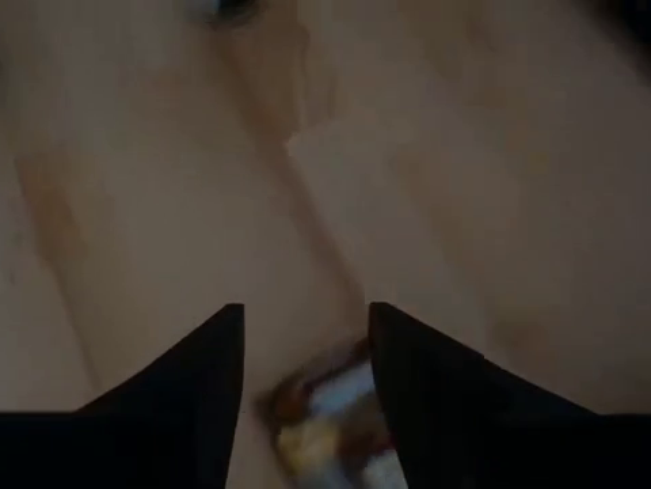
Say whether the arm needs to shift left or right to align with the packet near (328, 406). right
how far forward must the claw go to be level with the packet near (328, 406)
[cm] 5.6 cm
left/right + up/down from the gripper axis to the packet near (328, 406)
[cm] right by 1.5 cm / down by 7.1 cm
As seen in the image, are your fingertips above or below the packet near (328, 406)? above
